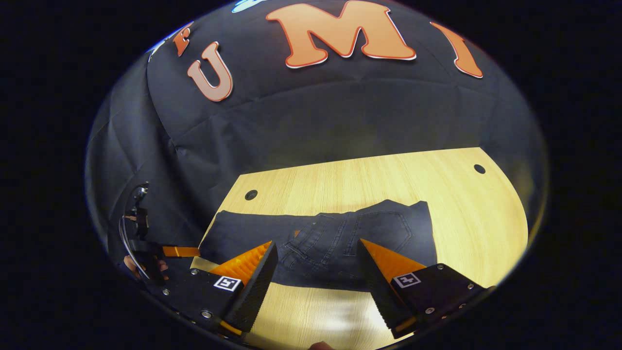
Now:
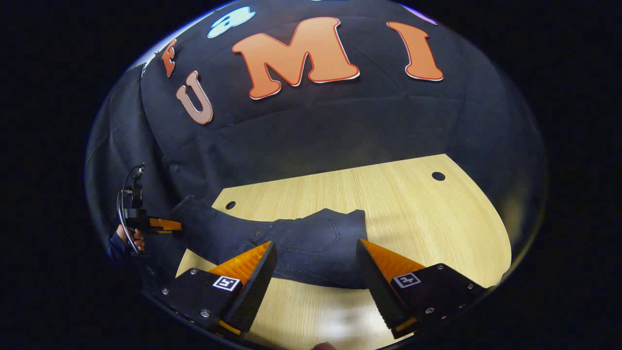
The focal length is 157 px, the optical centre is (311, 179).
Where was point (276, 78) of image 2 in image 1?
[322, 47]
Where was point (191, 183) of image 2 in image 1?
[201, 170]
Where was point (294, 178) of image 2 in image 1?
[329, 163]
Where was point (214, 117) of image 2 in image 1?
[233, 91]
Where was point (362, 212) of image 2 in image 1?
[425, 203]
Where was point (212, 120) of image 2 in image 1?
[230, 96]
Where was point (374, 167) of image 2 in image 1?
[418, 155]
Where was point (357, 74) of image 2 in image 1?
[414, 56]
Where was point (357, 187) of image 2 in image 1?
[407, 176]
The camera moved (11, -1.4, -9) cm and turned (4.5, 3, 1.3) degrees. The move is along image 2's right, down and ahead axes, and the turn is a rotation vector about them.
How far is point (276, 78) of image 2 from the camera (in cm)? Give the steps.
In image 1: (322, 47)
Lens distortion: too large to triangulate
Depth by eye: about 37.3 cm
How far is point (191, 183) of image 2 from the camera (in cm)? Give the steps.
In image 1: (201, 170)
Lens distortion: too large to triangulate
Depth by eye: about 77.3 cm
